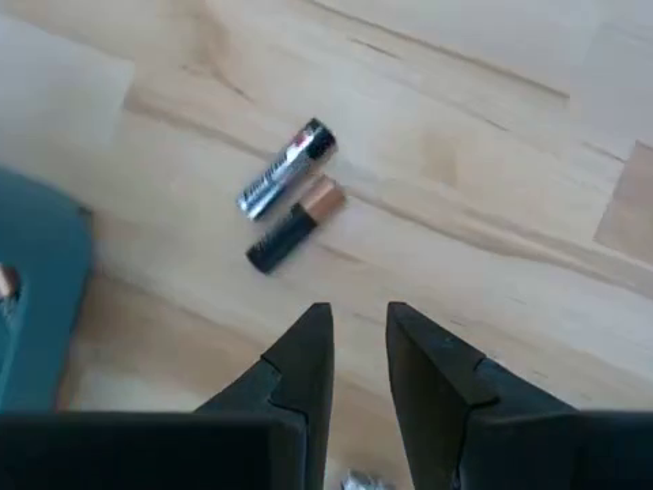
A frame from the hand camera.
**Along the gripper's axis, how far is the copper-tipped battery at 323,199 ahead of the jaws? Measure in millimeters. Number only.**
94

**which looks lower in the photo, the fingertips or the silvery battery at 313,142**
the fingertips

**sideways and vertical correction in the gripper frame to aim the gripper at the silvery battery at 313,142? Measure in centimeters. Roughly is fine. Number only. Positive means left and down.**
(1, -3)

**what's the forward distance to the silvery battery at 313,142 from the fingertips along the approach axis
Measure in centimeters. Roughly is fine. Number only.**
10

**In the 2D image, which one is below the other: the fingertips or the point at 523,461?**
the point at 523,461

